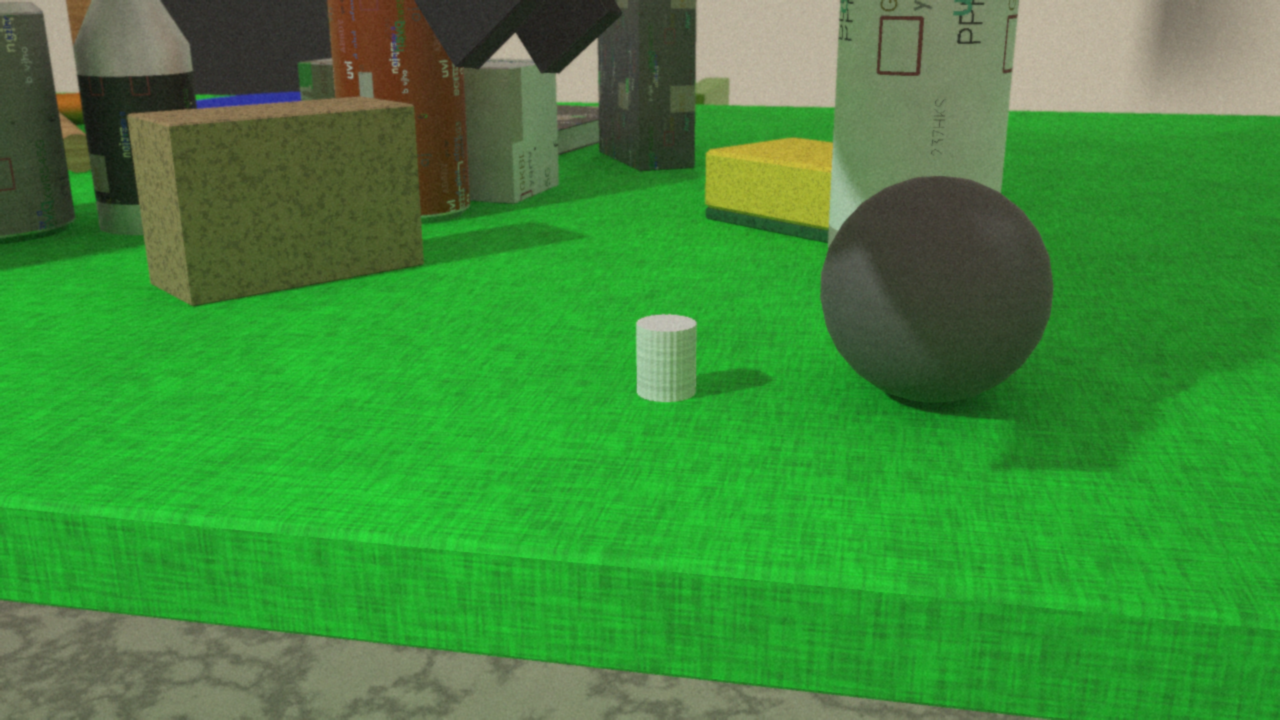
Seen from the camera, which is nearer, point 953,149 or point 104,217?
point 953,149

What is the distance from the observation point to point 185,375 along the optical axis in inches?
14.78

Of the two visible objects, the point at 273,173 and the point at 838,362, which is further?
the point at 273,173

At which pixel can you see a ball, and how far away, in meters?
(936, 289), 0.313 meters

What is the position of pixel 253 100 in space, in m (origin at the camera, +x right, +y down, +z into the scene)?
(-0.357, -0.240, 1.076)

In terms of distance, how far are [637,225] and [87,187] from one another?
354 mm

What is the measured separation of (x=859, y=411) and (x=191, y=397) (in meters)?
0.202

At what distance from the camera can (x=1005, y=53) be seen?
422mm

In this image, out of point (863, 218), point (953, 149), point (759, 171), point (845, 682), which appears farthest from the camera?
point (759, 171)

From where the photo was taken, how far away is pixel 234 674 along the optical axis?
1.663m

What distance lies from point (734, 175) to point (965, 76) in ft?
0.614

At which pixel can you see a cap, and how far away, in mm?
(666, 358), 347 mm

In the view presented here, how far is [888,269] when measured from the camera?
318 mm

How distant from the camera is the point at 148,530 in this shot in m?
0.281

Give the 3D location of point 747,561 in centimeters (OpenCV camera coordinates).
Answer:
(2.4, 4.4, 25.6)

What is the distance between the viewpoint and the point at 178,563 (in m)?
0.282

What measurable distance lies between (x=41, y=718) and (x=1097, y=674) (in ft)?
5.426

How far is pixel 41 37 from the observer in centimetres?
55.8

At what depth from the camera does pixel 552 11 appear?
24.0 centimetres
